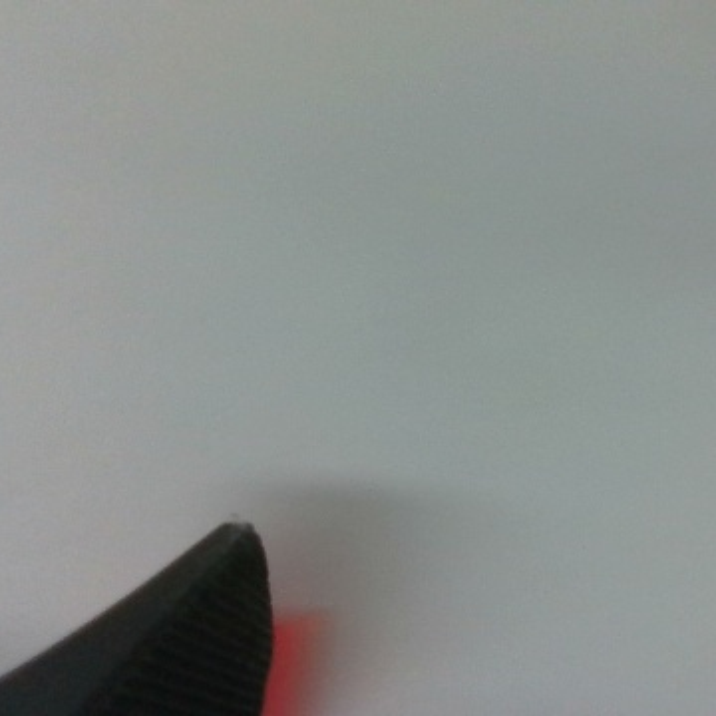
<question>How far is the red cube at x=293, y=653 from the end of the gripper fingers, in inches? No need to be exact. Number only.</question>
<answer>9</answer>
